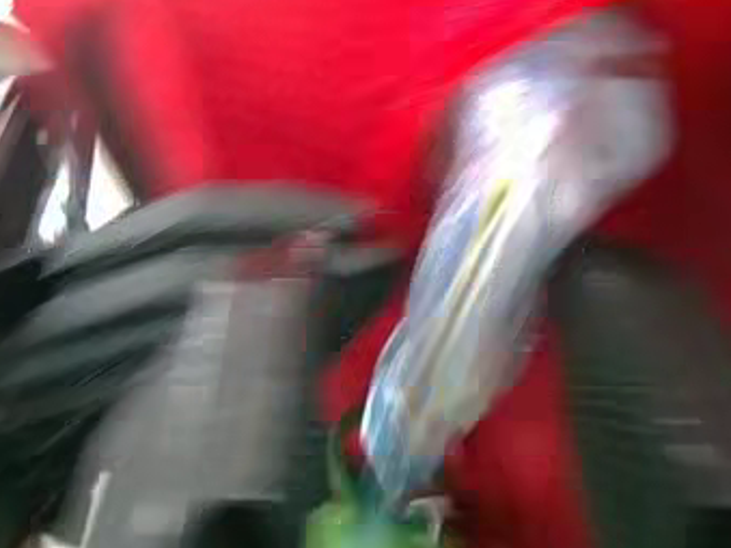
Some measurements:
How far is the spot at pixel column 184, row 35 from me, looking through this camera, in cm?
I'd say 13.5 cm.
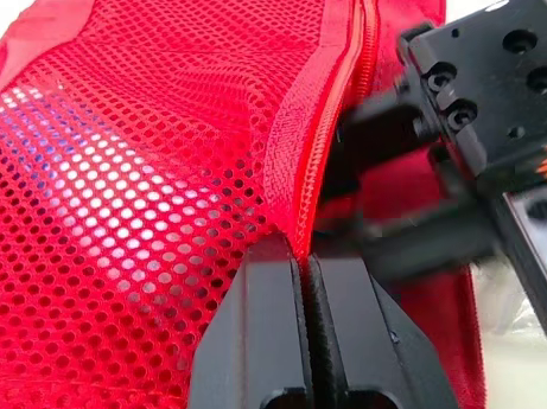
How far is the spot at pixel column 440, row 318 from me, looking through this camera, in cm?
I'd say 13.1 cm.
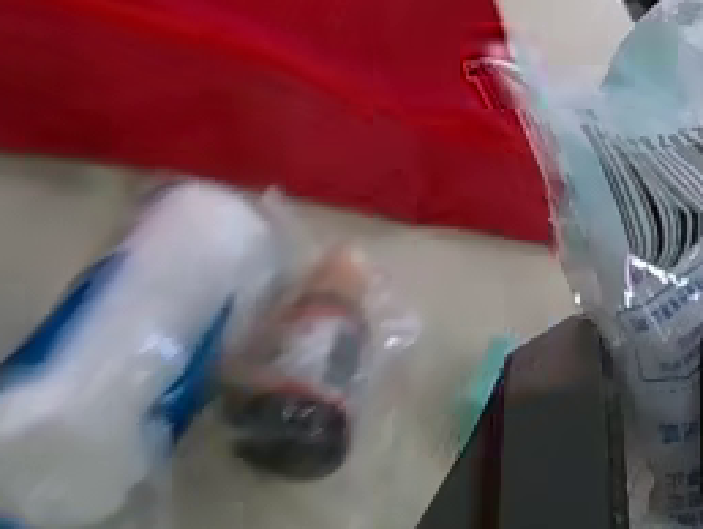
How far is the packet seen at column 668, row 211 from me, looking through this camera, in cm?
I'd say 9.4 cm.
